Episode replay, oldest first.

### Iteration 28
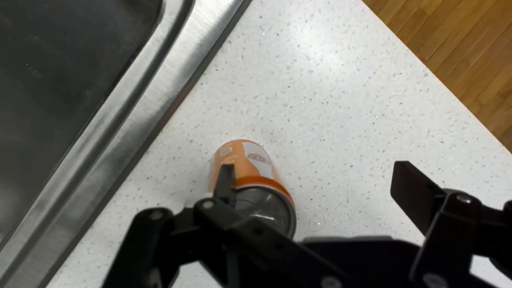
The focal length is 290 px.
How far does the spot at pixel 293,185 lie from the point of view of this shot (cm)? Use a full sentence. In this image, the depth of the spot at pixel 293,185 is roughly 30.6 cm.
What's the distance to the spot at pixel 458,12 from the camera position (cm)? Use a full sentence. The camera is separated from the spot at pixel 458,12 by 117.2 cm.
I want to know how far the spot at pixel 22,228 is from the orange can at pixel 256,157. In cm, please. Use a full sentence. From the spot at pixel 22,228 to the orange can at pixel 256,157 it is 22.0 cm.
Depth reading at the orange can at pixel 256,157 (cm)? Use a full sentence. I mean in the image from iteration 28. From the lens, the orange can at pixel 256,157 is about 22.5 cm away.

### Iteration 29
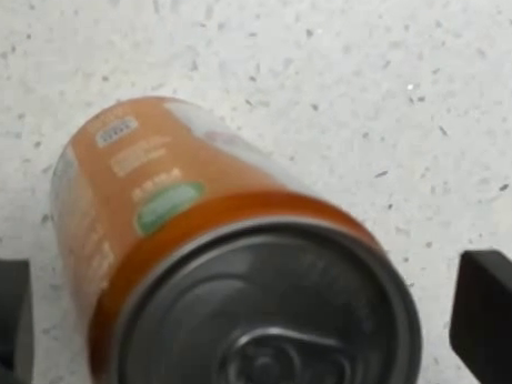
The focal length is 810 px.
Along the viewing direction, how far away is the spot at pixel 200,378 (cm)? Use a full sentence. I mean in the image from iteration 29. The range from the camera to the spot at pixel 200,378 is 15.3 cm.

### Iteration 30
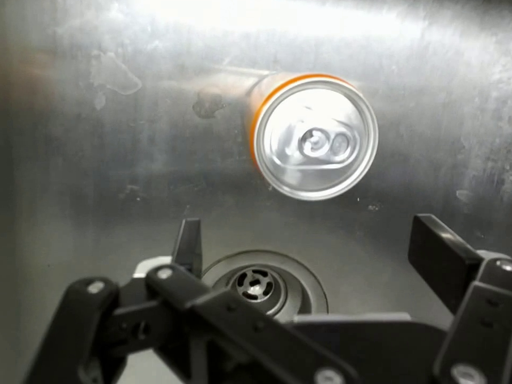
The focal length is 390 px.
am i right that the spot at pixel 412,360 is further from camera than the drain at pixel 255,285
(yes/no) no
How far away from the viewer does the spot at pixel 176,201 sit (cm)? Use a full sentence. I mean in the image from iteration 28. The distance between the lens and the spot at pixel 176,201 is 29.1 cm.
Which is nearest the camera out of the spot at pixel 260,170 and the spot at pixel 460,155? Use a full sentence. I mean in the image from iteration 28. Comparing the spot at pixel 260,170 and the spot at pixel 460,155, the smaller distance from the camera belongs to the spot at pixel 260,170.
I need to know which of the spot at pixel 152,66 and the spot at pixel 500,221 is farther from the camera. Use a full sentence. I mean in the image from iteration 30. For the spot at pixel 152,66 versus the spot at pixel 500,221, the deeper object is the spot at pixel 500,221.
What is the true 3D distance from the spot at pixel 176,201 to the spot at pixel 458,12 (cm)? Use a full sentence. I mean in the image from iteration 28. The segment joining the spot at pixel 176,201 and the spot at pixel 458,12 has a length of 137.5 cm.
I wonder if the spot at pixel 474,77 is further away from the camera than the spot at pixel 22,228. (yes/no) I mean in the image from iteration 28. yes
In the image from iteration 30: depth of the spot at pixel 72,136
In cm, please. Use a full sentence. The range from the camera to the spot at pixel 72,136 is 24.9 cm.
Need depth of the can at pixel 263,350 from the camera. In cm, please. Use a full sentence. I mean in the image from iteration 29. The camera is separated from the can at pixel 263,350 by 15.5 cm.
